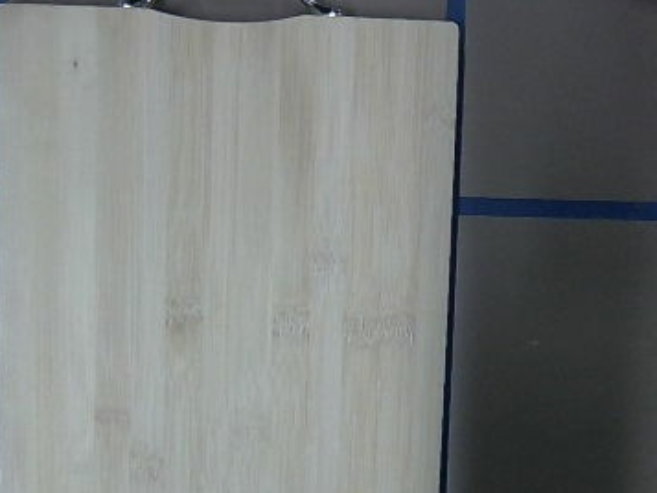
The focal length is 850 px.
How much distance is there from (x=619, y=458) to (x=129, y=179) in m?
0.30

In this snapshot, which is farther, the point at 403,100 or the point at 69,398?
the point at 69,398

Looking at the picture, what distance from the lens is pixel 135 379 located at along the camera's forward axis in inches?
18.20

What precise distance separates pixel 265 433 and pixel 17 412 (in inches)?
5.27

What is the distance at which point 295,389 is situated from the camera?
454 millimetres

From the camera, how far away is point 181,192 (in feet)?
1.48

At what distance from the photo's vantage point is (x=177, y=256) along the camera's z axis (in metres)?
0.45

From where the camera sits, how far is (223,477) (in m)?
0.46

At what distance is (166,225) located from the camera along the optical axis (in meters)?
0.45

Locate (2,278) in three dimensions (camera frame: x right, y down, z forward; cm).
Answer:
(-16.9, 1.7, 46.8)

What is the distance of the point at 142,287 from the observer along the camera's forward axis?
457 mm

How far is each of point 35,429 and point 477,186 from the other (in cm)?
27.0

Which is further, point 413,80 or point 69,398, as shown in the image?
point 69,398

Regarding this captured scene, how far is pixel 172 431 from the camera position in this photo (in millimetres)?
463

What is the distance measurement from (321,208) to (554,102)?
0.14m

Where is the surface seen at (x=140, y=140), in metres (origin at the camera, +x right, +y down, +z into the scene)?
(-0.095, -0.054, 0.452)

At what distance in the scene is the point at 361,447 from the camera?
1.493 ft

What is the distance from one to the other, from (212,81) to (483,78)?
13.9 centimetres

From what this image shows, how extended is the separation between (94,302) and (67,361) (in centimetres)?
3.5

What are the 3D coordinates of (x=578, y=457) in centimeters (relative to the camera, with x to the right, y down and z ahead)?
(13.8, 11.7, 45.4)
